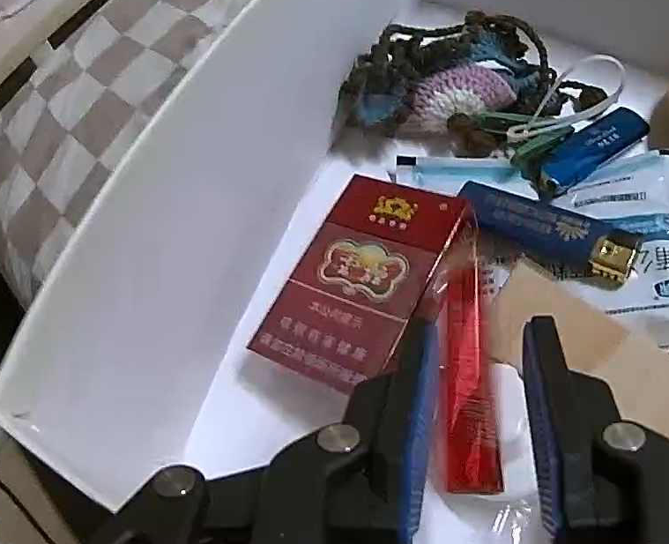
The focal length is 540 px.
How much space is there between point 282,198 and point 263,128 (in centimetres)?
4.5

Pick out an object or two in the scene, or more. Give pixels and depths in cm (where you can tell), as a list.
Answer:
- braided cord [447,87]
- gold cap [615,258]: 18.3 cm

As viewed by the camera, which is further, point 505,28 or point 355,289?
point 505,28

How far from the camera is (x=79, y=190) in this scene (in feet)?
0.950

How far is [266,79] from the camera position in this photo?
17.4 cm

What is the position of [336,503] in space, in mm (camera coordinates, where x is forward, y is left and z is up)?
(75, 1, -34)

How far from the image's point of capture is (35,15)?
0.346 metres

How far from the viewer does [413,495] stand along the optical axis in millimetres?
78

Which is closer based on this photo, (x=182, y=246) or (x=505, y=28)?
(x=182, y=246)

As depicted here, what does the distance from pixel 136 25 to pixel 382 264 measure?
0.880 ft

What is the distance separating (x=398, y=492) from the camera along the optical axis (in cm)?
7.5

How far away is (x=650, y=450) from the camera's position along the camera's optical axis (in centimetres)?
6.8

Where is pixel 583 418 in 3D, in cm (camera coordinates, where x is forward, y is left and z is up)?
(8.1, -3.9, -2.5)

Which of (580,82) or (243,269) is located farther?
(580,82)

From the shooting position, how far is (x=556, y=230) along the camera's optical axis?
19.8 centimetres

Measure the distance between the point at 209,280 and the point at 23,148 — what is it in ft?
0.739

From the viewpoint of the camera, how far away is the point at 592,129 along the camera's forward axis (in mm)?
241

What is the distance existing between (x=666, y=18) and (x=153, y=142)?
27.1cm
